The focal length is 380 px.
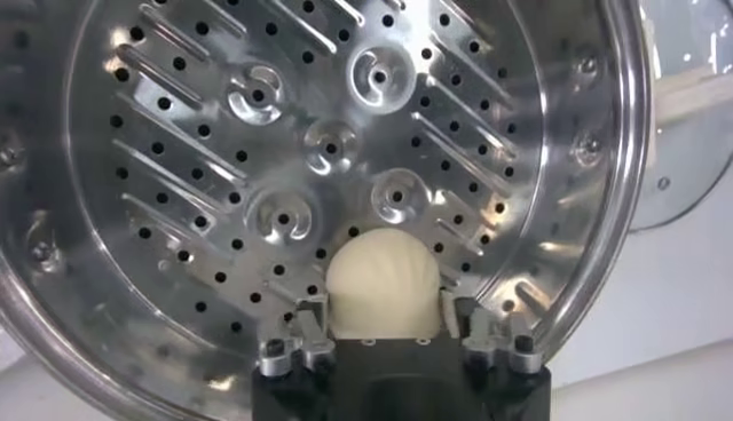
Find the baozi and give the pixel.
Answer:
(384, 280)

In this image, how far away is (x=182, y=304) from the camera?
232 mm

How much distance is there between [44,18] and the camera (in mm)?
173

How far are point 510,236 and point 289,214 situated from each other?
14.6 cm

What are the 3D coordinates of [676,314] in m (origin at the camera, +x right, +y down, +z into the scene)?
(0.397, 0.125, 0.483)

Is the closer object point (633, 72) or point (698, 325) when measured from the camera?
point (633, 72)

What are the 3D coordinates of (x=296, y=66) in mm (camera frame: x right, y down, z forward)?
(-43, -88, 219)

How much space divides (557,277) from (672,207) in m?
0.345

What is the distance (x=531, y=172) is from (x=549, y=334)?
0.104m

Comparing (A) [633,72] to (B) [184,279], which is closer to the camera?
(A) [633,72]

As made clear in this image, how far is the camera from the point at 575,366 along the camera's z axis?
0.469m

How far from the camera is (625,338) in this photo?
1.558 ft

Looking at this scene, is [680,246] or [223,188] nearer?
[223,188]

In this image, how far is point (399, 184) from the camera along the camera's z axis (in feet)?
0.793

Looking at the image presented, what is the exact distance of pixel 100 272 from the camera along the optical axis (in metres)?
0.208

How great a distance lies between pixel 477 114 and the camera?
0.793 ft

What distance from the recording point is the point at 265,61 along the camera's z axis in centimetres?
21.6

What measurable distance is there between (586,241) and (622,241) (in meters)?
0.016
